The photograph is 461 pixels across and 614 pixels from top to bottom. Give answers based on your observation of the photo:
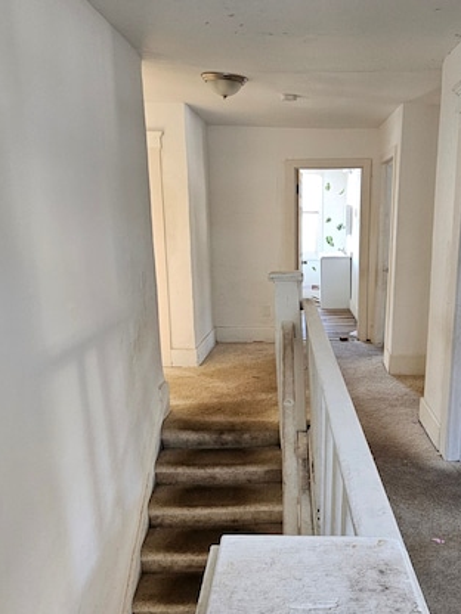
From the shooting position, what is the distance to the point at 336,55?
3.07 meters

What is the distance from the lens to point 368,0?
2261mm

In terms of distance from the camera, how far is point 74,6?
2.35m

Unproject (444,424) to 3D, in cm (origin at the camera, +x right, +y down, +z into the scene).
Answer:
(128, 70, 299)

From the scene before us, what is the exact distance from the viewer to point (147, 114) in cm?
466

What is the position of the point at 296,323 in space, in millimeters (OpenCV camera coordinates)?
(451, 121, 3480)

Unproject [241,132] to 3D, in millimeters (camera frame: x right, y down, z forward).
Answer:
(163, -1719, 5537)

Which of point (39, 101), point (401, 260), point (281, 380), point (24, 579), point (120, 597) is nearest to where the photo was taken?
point (24, 579)

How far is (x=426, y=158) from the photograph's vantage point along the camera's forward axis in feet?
14.2

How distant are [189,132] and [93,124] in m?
2.33

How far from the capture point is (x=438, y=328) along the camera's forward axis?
3254 mm

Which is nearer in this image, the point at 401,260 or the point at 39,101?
the point at 39,101

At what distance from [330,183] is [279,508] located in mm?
8012

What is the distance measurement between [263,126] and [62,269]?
3.88m

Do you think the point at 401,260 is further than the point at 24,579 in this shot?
Yes

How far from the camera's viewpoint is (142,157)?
11.2ft

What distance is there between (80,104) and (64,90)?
18 cm

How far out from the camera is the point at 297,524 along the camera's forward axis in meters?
2.50

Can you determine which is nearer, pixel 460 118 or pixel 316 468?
pixel 316 468

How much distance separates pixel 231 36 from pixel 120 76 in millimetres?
606

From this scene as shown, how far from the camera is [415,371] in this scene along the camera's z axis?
4603 mm

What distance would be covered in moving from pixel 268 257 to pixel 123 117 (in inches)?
113

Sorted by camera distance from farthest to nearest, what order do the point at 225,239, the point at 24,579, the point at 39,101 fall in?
the point at 225,239, the point at 39,101, the point at 24,579
